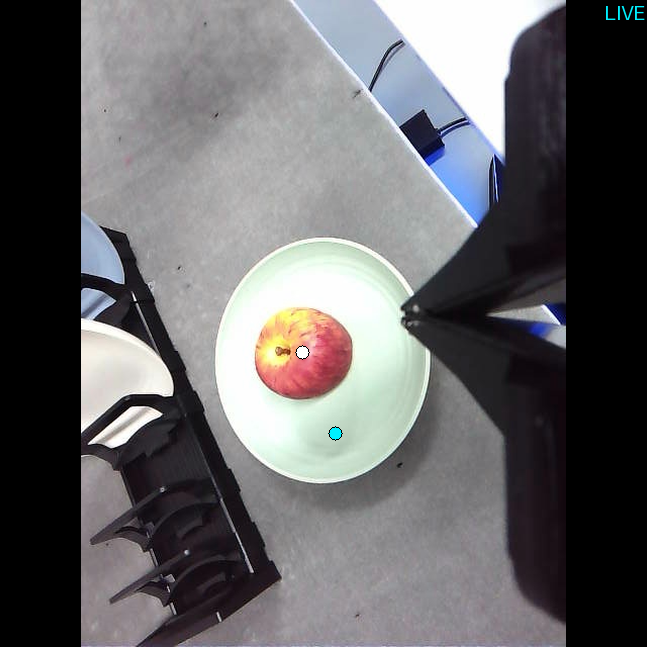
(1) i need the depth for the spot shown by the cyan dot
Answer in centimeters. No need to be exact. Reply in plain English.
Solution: The picture puts the spot shown by the cyan dot at a depth of 38 centimetres.
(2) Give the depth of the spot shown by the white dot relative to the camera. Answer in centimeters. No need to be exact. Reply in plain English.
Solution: The z-distance from the camera to the spot shown by the white dot is 33 centimetres.
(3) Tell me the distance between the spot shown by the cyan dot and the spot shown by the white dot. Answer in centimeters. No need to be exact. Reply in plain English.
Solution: Straight-line distance, the spot shown by the cyan dot to the spot shown by the white dot: 9 centimetres.
